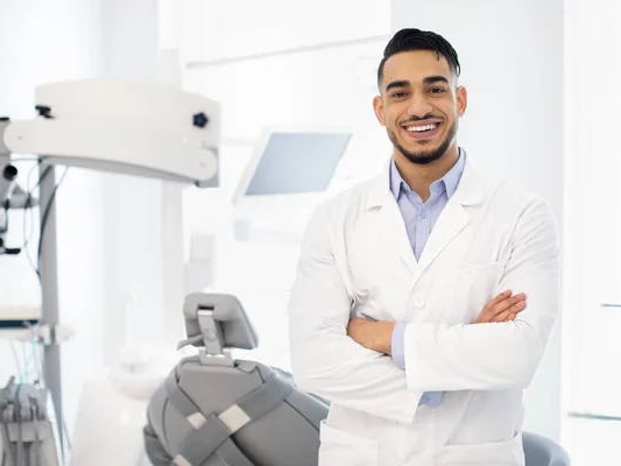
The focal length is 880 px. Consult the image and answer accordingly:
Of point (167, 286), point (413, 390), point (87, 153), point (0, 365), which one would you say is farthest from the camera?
point (0, 365)

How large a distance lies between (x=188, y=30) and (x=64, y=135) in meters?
0.99

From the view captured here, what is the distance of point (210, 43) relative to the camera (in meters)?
3.18

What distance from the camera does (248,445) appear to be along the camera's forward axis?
2.04 meters

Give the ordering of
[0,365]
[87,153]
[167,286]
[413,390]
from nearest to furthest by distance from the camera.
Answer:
1. [413,390]
2. [87,153]
3. [167,286]
4. [0,365]

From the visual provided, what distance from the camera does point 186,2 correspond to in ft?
9.04

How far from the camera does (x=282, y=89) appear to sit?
131 inches

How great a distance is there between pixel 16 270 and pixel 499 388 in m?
2.16

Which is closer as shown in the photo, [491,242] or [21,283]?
[491,242]

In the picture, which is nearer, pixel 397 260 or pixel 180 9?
pixel 397 260

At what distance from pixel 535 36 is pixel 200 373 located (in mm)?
1351

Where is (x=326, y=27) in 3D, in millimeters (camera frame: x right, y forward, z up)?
(59, 3207, 749)

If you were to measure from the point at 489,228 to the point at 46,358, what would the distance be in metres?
1.30

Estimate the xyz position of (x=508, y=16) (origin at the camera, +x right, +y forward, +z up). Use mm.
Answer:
(573, 2550, 625)

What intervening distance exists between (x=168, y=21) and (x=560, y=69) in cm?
118

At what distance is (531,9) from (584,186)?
53 centimetres

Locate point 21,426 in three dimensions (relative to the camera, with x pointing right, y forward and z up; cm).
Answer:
(-72, 219, -48)

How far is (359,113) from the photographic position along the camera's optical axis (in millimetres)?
3169

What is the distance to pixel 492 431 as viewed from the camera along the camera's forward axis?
5.44 ft

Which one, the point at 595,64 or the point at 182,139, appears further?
the point at 595,64

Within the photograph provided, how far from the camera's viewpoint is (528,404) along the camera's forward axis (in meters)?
2.61

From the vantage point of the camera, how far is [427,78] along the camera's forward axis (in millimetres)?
1682

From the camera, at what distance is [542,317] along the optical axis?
5.34 feet
